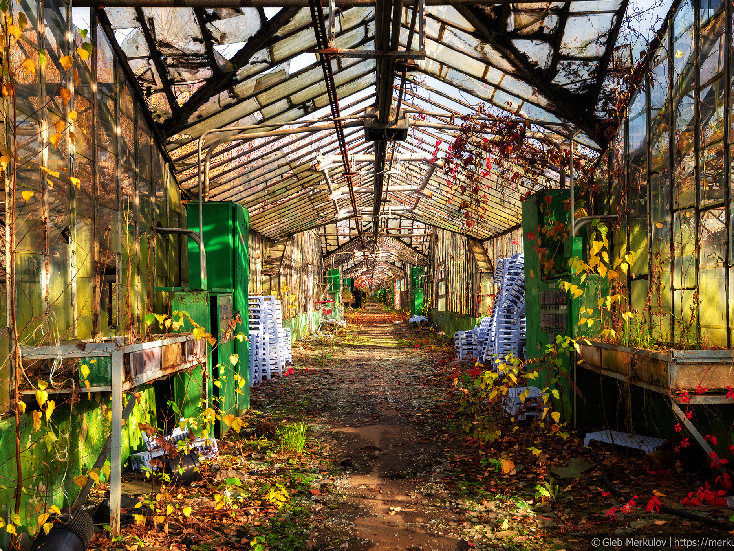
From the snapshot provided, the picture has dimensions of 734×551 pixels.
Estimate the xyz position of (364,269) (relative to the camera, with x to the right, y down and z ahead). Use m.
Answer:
(-0.22, -0.60, 51.08)

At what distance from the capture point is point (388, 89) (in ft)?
24.2

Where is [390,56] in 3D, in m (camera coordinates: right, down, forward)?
(0.27, -2.45, 5.74)

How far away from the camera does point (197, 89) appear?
24.6 ft

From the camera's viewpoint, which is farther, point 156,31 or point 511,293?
point 511,293

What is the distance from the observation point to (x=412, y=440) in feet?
22.7

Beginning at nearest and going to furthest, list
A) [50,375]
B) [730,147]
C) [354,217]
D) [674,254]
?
1. [50,375]
2. [730,147]
3. [674,254]
4. [354,217]

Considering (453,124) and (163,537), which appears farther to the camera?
(453,124)

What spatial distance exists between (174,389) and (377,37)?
4.85m

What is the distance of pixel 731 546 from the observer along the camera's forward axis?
353cm

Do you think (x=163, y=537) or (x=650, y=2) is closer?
(x=163, y=537)

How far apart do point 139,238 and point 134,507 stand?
3.60 metres

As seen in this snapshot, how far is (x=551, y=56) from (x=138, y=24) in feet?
17.5

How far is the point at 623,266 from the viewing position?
5230 mm

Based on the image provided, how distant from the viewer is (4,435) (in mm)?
3705

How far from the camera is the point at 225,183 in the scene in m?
11.6

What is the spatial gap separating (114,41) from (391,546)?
638 centimetres

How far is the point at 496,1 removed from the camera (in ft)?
19.0

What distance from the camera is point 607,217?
658cm

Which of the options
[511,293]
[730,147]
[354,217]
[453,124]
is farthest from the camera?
[354,217]

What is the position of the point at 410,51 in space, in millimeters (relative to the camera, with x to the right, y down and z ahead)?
(473, -2440, 5569)

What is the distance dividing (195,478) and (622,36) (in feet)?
24.0

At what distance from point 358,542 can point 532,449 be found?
239cm
